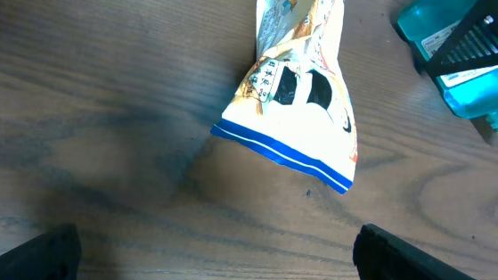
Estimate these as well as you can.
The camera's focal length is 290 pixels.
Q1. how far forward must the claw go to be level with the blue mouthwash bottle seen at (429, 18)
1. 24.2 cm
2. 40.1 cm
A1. 1.

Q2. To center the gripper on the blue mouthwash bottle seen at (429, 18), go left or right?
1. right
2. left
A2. 1.

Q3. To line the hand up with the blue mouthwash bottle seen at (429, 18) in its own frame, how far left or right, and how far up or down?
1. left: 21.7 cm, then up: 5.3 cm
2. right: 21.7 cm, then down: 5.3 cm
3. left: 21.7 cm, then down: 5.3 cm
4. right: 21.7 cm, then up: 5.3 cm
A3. 4.

